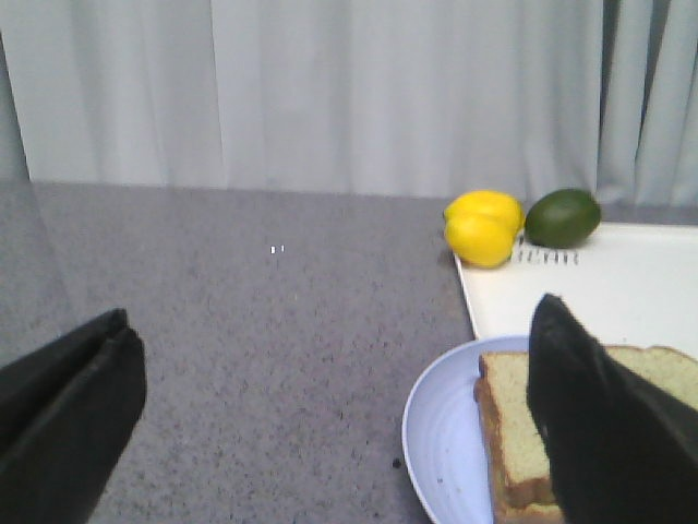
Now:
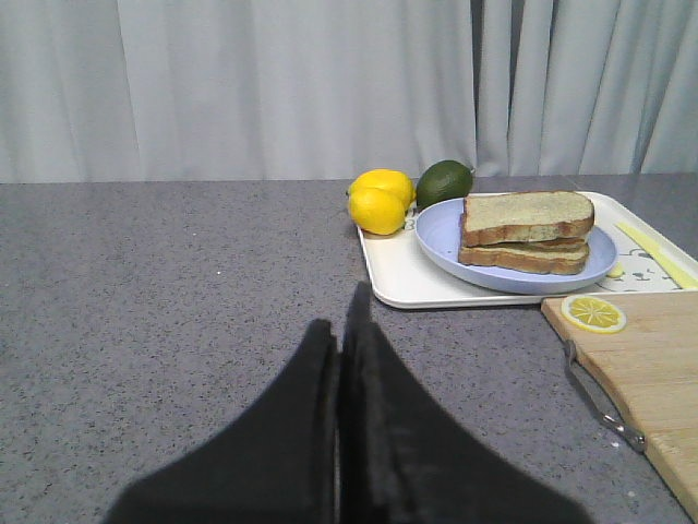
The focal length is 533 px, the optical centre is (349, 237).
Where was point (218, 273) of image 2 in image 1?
[295, 297]
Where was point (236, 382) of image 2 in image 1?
[308, 439]
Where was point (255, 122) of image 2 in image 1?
[345, 131]
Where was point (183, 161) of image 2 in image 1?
[267, 169]
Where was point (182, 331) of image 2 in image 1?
[252, 365]
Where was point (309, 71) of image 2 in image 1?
[408, 77]
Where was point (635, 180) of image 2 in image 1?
out of view
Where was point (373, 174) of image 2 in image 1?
[476, 196]
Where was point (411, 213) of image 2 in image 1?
[518, 242]
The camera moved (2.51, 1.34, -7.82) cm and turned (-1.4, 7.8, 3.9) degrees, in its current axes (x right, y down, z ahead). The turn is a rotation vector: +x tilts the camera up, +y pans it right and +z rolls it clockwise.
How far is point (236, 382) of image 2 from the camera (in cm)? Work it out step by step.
Same point in image 1: (308, 439)
Lens distortion: small
With the camera's turn undone = (308, 439) rotated by (1.4, -7.8, -3.9) degrees = (248, 433)
Disparity in y = 433 - 382 = 51 px
Pixels from centre = 433 - 237 = 196 px
Depth = (focal length * move down - pixels from centre * move ahead) / disparity = (533 * 1.34 - 196 * (-7.82)) / 51 = (714.22 - (-1532.72)) / 51 = 2246.94 / 51 = 44.1 cm
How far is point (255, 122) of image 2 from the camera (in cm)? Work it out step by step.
Same point in image 1: (345, 131)
Lens distortion: small
With the camera's turn undone = (345, 131) rotated by (1.4, -7.8, -3.9) degrees = (264, 119)
Disparity in x = 264 - 255 = 9 px, too small to triangulate
Depth: about 80.3 cm
